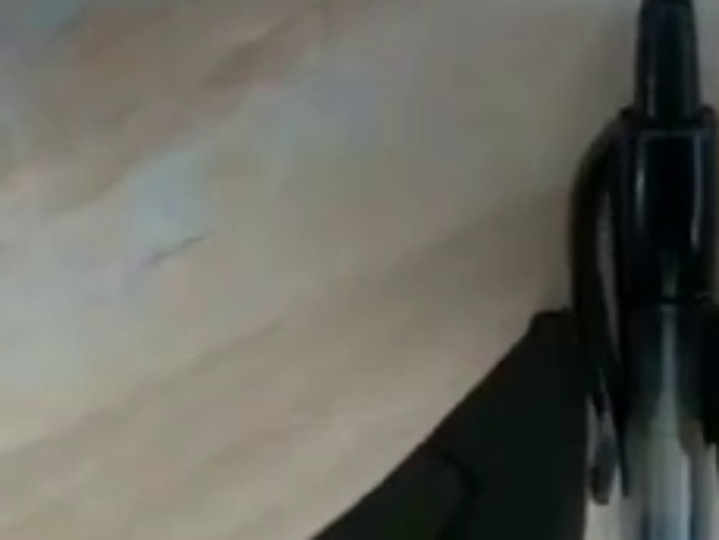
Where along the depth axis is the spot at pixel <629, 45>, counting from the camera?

0.09 m

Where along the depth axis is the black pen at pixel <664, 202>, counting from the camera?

0.09 m

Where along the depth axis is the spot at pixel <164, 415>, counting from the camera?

0.11 m

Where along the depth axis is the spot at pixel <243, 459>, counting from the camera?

0.11 m

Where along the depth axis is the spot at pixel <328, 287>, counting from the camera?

0.10 m

